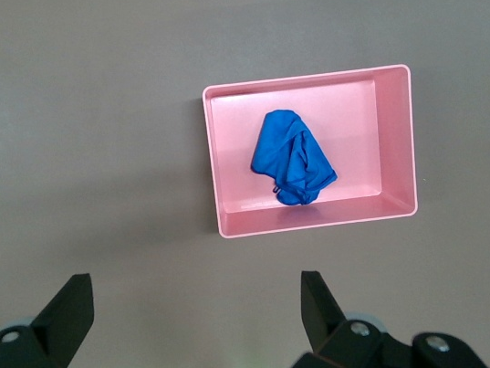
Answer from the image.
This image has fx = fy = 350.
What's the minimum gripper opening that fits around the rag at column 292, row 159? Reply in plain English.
The width across the rag at column 292, row 159 works out to 0.105 metres.

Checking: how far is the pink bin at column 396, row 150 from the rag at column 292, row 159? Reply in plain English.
distance from the pink bin at column 396, row 150 to the rag at column 292, row 159 is roughly 0.175 metres

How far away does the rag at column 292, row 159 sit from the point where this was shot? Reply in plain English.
The range from the camera to the rag at column 292, row 159 is 0.599 metres.

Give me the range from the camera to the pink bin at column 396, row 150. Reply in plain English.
Seen from the camera, the pink bin at column 396, row 150 lies at a depth of 0.592 metres.

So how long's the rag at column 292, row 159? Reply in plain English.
The length of the rag at column 292, row 159 is about 0.159 metres.

